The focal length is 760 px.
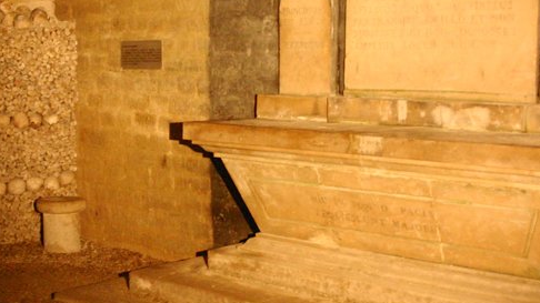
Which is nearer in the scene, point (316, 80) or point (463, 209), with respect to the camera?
point (463, 209)

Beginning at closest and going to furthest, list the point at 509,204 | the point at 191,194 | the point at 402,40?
1. the point at 509,204
2. the point at 402,40
3. the point at 191,194

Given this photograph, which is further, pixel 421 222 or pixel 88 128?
pixel 88 128

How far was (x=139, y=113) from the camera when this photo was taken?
6.26m

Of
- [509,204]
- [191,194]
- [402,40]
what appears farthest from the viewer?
[191,194]

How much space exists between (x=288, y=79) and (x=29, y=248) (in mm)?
2892

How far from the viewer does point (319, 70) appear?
519 cm

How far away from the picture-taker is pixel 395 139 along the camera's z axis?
13.0 feet

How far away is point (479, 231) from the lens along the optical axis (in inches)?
159

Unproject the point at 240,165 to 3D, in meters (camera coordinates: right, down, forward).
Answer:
(-0.19, 0.09, 4.76)

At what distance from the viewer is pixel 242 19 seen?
553 cm

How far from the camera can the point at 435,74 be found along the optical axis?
15.3 feet

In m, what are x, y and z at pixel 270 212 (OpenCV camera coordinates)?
(0.00, 0.38, 4.83)

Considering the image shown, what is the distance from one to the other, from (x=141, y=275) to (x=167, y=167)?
4.18ft

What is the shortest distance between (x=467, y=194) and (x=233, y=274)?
166cm

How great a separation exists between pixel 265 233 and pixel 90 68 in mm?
2589

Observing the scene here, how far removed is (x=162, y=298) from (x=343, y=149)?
1.65 metres

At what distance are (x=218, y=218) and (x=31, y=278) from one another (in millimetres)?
1474

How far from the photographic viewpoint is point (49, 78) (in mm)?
6660

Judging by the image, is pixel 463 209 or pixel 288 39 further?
pixel 288 39

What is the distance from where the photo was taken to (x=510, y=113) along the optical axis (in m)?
4.42

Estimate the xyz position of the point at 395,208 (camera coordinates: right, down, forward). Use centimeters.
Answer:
(68, 31, 426)

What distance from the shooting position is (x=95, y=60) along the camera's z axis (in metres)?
6.56
